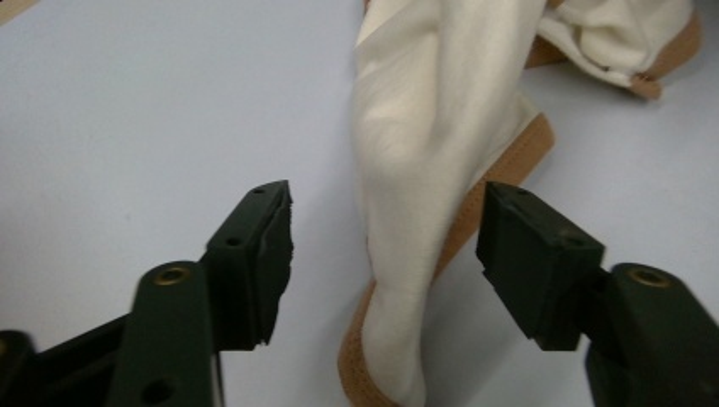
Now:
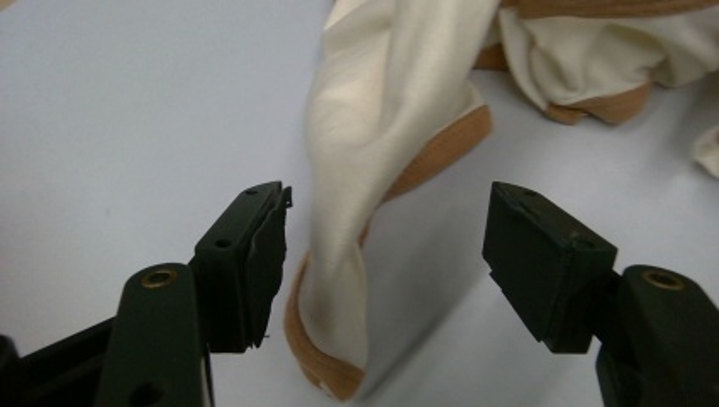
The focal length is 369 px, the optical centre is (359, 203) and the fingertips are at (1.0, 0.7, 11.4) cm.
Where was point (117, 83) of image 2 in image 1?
[138, 84]
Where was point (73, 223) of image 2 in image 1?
[92, 225]
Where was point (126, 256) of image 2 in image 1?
[145, 261]
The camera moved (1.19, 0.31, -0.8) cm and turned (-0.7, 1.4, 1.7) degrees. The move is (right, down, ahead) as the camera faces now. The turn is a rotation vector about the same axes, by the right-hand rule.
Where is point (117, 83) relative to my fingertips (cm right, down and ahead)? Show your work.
Same point in image 1: (138, 84)
Lens distortion: small
With the camera's turn undone = (138, 84) rotated by (0.7, -1.4, -1.7) degrees = (121, 84)
Parallax in x = 121 − 117 = 4 px, too small to triangulate
Depth ≈ 21.2 cm
Right of the camera = (x − centre x) × depth / focal length = (117 − 359) × 21.2 / 369 = -13.9 cm
Down from the camera = (y − centre y) × depth / focal length = (83 − 203) × 21.2 / 369 = -6.9 cm
Offset = (right, down, depth) − fingertips = (-13.9, -6.9, 21.2) − (1.0, 0.7, 11.4) = (-14.9, -7.6, 9.8) cm
Between the fingers? no
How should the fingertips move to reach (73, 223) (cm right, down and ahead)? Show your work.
Same point in image 1: (92, 225)
Lens distortion: small
With the camera's turn undone = (92, 225) rotated by (0.7, -1.4, -1.7) degrees = (79, 229)
Parallax in x = 79 − 73 = 6 px, too small to triangulate
Depth ≈ 17.4 cm
Right of the camera = (x − centre x) × depth / focal length = (73 − 359) × 17.4 / 369 = -13.5 cm
Down from the camera = (y − centre y) × depth / focal length = (223 − 203) × 17.4 / 369 = 0.9 cm
Offset = (right, down, depth) − fingertips = (-13.5, 0.9, 17.4) − (1.0, 0.7, 11.4) = (-14.5, 0.2, 6.0) cm
Between the fingers? no
